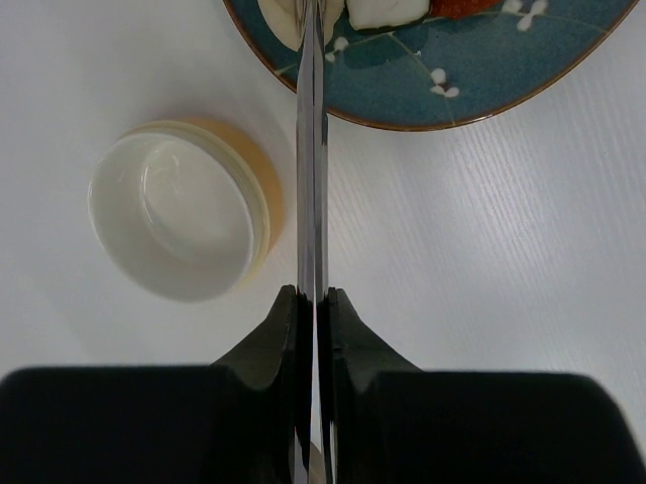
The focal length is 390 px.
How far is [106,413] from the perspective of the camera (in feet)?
0.106

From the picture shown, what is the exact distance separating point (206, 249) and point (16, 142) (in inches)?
6.72

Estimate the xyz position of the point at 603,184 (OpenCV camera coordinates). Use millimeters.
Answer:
(163, -36, 227)

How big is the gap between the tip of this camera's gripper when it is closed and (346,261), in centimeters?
13.4

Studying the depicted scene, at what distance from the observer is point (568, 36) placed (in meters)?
0.184

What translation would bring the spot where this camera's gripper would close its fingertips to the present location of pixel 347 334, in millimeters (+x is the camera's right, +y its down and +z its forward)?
(8, 3, -51)

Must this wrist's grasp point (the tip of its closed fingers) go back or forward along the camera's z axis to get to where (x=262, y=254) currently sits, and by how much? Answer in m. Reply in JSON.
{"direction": "forward", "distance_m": 0.095}

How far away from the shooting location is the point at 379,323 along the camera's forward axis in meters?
0.297

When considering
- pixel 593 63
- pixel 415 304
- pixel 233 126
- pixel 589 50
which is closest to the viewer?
pixel 589 50

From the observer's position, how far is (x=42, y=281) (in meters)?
0.352

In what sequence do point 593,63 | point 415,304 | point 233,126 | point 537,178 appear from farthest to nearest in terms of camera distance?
point 415,304
point 233,126
point 537,178
point 593,63

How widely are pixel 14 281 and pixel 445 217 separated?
38.2cm

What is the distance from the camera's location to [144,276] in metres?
0.261

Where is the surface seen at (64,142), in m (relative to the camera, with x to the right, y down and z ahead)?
(-0.194, -0.077, 0.290)

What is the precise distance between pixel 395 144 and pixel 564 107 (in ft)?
0.311

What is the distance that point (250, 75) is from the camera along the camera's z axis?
244 millimetres

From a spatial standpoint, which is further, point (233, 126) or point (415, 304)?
point (415, 304)

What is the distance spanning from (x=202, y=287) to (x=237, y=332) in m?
0.082

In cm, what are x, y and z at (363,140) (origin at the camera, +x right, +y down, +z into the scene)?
(2.5, -6.6, 24.6)

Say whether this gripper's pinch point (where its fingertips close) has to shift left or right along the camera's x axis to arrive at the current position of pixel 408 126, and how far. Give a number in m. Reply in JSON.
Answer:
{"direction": "right", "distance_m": 0.047}

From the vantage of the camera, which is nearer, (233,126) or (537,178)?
(537,178)

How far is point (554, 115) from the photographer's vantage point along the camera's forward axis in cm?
21.9

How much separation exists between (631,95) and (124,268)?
1.027 ft

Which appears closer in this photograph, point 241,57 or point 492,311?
point 241,57

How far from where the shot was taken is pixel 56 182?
30.6 cm

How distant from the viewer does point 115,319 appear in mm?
352

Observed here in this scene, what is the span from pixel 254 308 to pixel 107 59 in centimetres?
20.3
